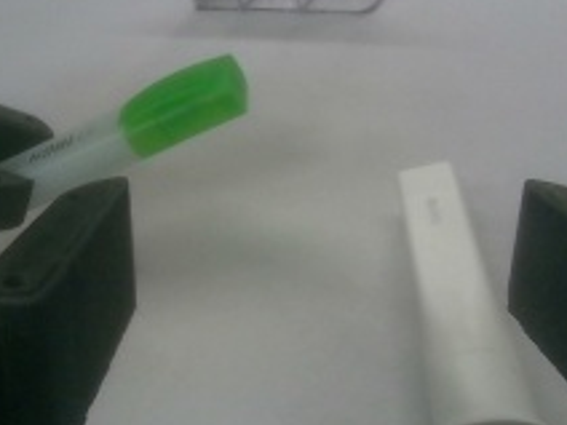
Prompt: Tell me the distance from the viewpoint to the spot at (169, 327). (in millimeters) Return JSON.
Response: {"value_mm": 208}

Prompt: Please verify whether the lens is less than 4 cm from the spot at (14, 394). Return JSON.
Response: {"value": false}

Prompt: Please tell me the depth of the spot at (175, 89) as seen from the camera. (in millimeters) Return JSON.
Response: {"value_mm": 186}

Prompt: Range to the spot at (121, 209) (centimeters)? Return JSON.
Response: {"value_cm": 9.0}

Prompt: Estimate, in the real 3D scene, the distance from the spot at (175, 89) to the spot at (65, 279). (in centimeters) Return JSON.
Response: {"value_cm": 12.6}

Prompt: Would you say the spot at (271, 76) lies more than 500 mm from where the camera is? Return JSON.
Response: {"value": false}

